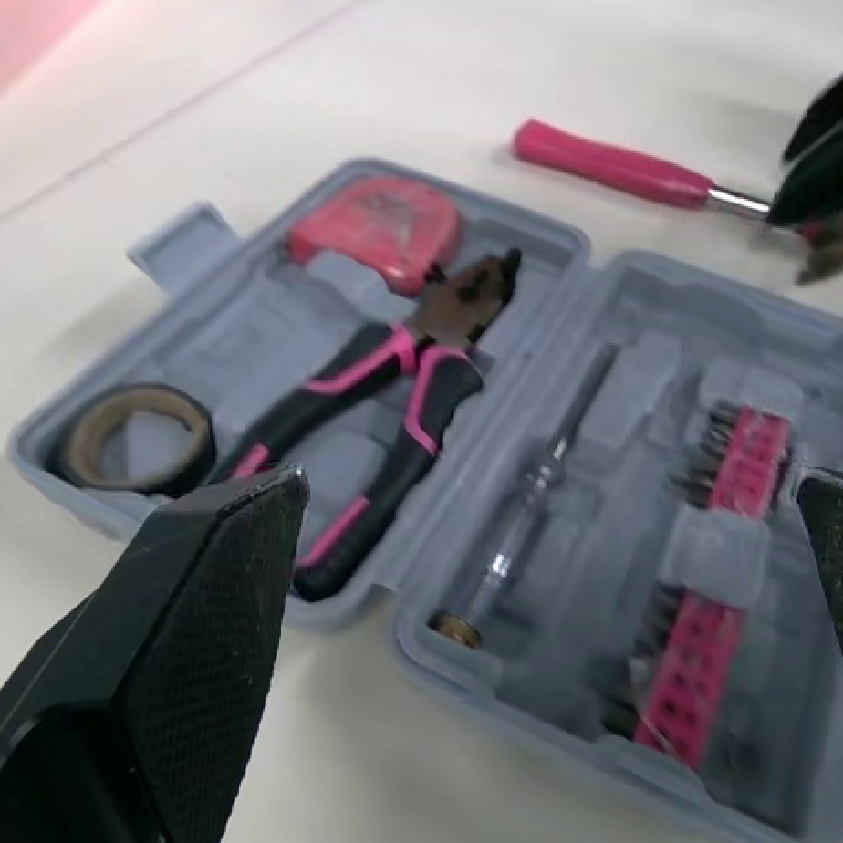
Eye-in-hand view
**Question:** Would a ruler show the tape roll as wider than 3 cm?
Options: No | Yes
**Answer:** Yes

**Question:** Where along the depth axis is the tape roll, counting from the camera?
Options: 10.6 cm | 22.8 cm
**Answer:** 22.8 cm

**Question:** Give me the range from the camera to the pink-and-black pliers.
Options: 25.8 cm | 13.6 cm
**Answer:** 25.8 cm

**Question:** How far off is the tool case at x=252, y=320 from whoever took this picture?
Options: 38.4 cm | 26.3 cm | 18.0 cm
**Answer:** 26.3 cm

